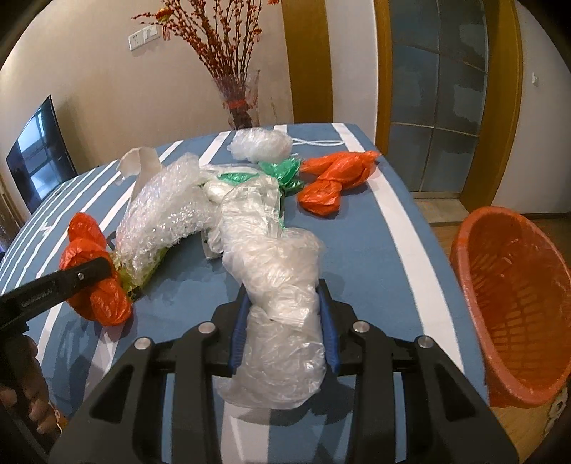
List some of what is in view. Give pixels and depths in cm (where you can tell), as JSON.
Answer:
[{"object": "green bag", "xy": [282, 171], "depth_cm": 25.0}, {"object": "orange basket", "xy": [514, 293]}, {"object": "clear plastic bag", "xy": [275, 286]}]

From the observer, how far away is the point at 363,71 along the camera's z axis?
655 millimetres

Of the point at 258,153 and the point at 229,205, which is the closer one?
the point at 229,205

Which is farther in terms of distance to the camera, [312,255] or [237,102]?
[237,102]

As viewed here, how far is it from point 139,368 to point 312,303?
0.080 meters

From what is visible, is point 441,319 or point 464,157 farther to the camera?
point 464,157

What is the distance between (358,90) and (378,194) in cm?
74.2

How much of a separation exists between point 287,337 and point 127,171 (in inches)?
9.44

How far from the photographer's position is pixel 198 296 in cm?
16.1

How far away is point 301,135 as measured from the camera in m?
0.399

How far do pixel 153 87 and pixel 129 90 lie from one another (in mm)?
151

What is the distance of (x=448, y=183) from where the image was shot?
4.248 feet

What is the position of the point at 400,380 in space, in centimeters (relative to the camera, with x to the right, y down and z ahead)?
(7.2, 9.1, 9.8)

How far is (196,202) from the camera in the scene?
0.571 feet

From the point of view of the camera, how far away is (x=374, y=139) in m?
0.862

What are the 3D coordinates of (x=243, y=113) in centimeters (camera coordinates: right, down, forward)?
(-11.2, -33.0, 53.6)

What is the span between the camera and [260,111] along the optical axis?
80.2 centimetres

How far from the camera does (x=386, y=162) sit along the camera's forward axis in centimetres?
29.7
